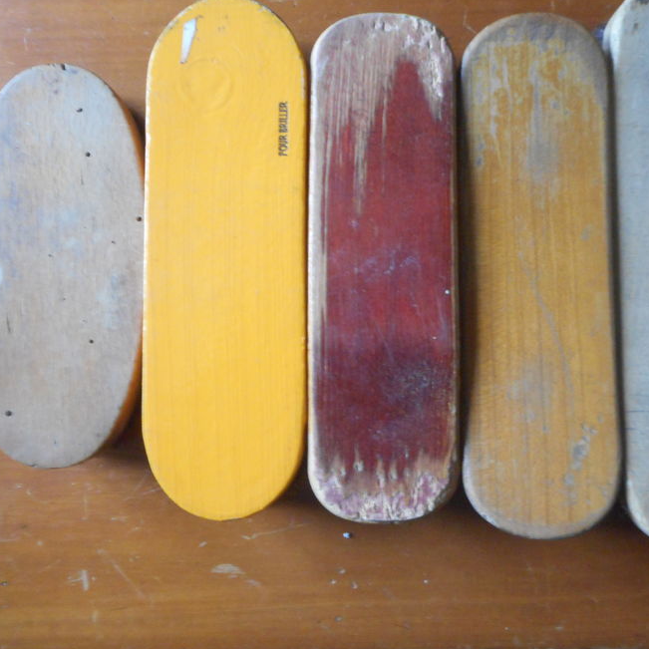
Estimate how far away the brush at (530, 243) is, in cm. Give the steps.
Opposite edges: (536, 13), (543, 539)
Real size across the view ~ 18.9 cm
Size in the image = sqrt((543 - 536)**2 + (539 - 13)**2) = 526 px
Focal length ~ 720 px
Depth = focal length * real size / size in the image = 720 * 18.9 / 526 = 25.9 cm
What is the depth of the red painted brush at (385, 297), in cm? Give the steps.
Opposite edges: (385, 12), (382, 522)
Real size across the view ~ 18.4 cm
Size in the image = sqrt((385 - 382)**2 + (522 - 12)**2) = 510 px
Depth = focal length * real size / size in the image = 720 * 18.4 / 510 = 26.0 cm
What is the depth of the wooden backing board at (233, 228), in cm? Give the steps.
Opposite edges: (224, 0), (224, 519)
Real size across the view ~ 18.8 cm
Size in the image = 519 - 0 = 519 px
Depth = focal length * real size / size in the image = 720 * 18.8 / 519 = 26.1 cm
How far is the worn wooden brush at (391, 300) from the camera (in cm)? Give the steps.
Opposite edges: (382, 12), (379, 524)
Real size across the view ~ 18.5 cm
Size in the image = sqrt((382 - 379)**2 + (524 - 12)**2) = 512 px
Depth = focal length * real size / size in the image = 720 * 18.5 / 512 = 26.0 cm
